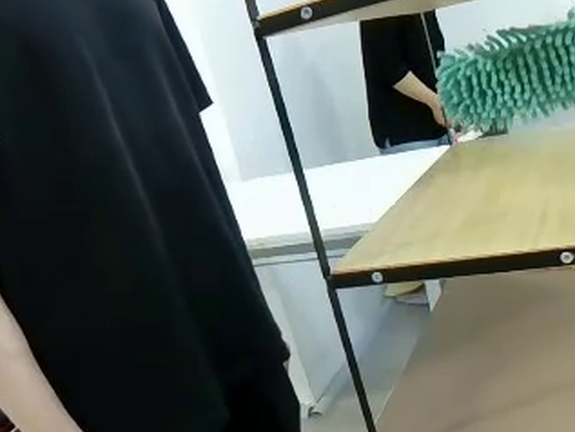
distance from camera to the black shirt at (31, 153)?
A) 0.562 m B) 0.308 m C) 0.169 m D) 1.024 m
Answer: A
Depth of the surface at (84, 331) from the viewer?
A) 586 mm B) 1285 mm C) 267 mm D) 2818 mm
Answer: A
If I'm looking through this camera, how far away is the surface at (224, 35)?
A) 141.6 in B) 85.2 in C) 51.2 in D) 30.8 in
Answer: B
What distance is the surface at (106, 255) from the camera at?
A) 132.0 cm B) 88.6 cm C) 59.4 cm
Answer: C
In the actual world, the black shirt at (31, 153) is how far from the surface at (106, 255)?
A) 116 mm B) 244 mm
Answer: A
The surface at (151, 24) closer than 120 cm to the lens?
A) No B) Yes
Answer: B
